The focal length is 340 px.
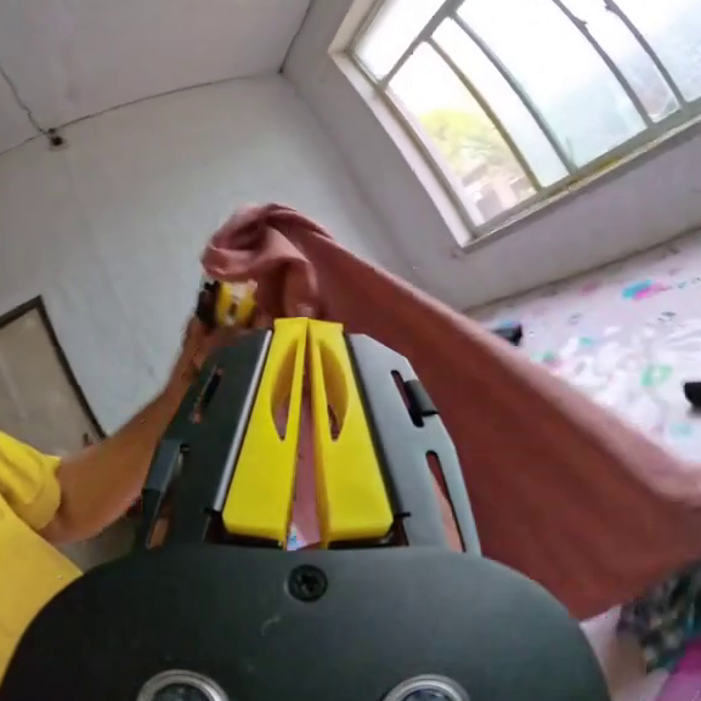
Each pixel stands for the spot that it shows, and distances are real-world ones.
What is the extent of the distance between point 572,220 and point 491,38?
94.3cm

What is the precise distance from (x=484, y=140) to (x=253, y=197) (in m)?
1.40

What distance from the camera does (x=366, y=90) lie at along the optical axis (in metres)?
1.74

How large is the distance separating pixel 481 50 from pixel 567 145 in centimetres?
60.7

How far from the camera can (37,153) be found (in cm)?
131.7

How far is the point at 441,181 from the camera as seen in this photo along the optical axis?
185.2 cm

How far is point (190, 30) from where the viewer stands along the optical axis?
125.0 cm

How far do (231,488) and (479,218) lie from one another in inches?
82.80

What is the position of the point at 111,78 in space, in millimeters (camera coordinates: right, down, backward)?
(-1370, -1602, -1263)

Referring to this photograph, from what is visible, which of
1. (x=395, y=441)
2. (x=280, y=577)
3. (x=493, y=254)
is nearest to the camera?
(x=280, y=577)

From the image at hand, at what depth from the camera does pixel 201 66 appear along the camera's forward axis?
5.210 ft

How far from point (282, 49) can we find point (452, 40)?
1282 millimetres

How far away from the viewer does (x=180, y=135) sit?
5.656ft

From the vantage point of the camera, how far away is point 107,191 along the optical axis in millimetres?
1550

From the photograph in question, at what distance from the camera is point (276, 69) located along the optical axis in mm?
1981

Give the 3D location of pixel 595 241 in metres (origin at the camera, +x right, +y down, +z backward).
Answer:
(1.184, -0.477, -1.352)

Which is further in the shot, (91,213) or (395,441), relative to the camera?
(91,213)

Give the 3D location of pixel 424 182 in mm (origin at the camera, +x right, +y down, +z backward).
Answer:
(457, -962, -1831)

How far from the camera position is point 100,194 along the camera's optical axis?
153.1 centimetres

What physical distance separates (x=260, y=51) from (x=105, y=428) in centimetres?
263.9

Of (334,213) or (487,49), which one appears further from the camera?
(334,213)

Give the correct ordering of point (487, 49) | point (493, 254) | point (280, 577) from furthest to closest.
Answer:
point (493, 254) → point (487, 49) → point (280, 577)

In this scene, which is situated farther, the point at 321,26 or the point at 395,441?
the point at 321,26
